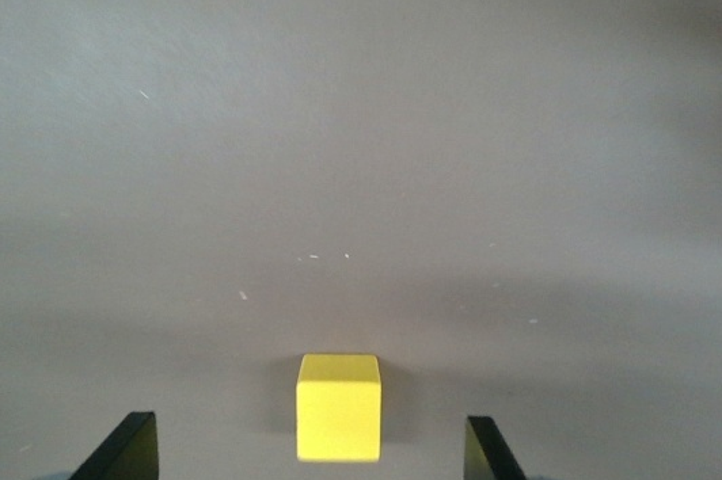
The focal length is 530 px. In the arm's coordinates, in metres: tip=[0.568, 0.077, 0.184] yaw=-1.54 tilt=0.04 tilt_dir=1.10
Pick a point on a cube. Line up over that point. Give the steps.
Cube: pixel (338, 406)
Where the gripper would land: (341, 299)
Gap right in the image ≈ -0.001 m
Gap up in the image ≈ -0.056 m
Image right, in the arm's axes = (cos(yaw), sin(yaw)) = (cos(-1.54), sin(-1.54)) = (0.031, -1.000)
Image up, in the arm's axes = (-sin(yaw), cos(yaw)) = (1.000, 0.031)
Move = gap right × image right + gap up × image up = -0.001 × (0.031, -1.000) + (-0.056) × (1.000, 0.031) = (-0.056, -0.001) m
Goal = tip + move = (0.568, 0.077) + (-0.056, -0.001) = (0.512, 0.076) m
Length of the move = √((-0.056)² + (-0.001)²) = 0.056 m
Lined up to begin with (within 0.02 m)? 0.056 ≥ 0.02, so no
